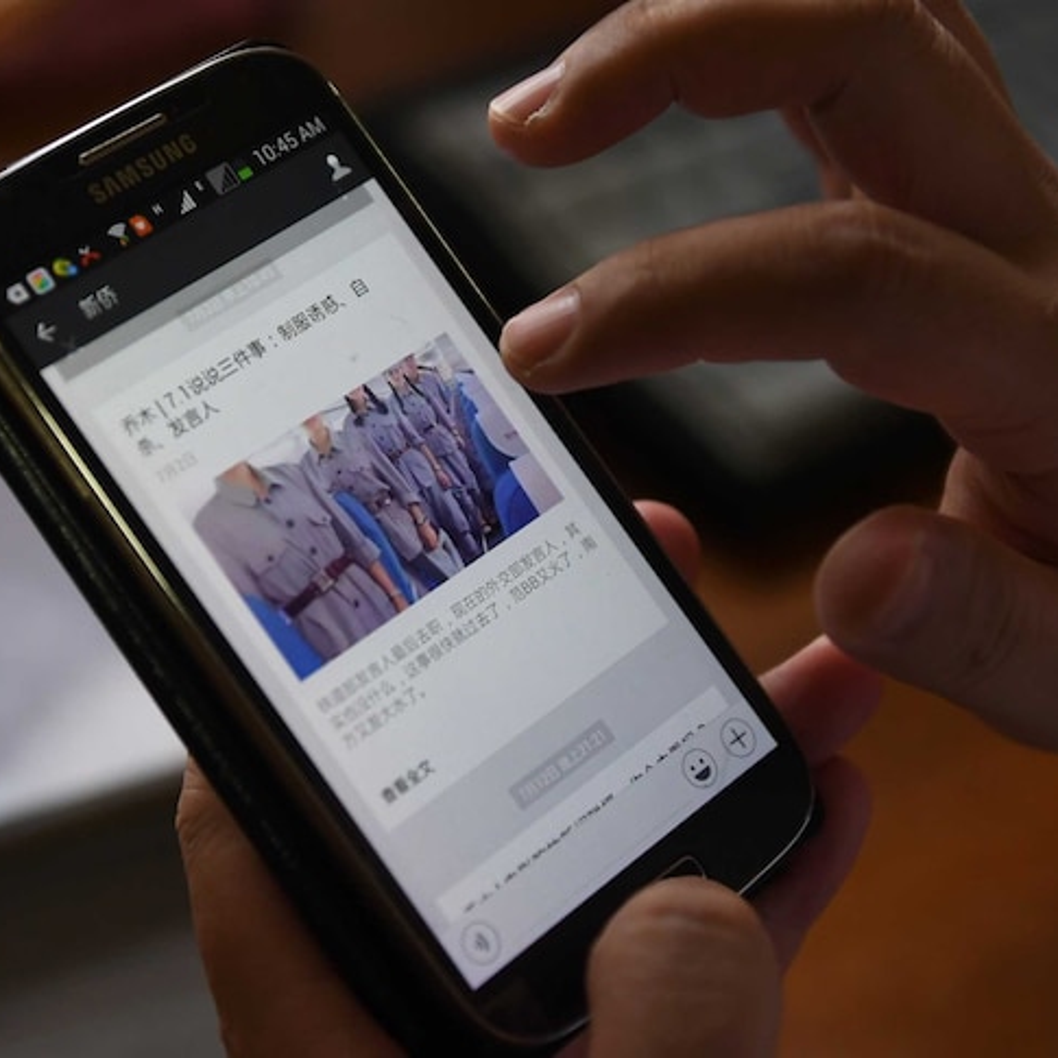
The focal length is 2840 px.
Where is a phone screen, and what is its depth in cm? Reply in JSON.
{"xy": [382, 533], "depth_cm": 38.3}
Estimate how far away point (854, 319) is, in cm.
36.1
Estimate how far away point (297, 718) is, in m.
0.371
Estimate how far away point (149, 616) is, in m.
0.367
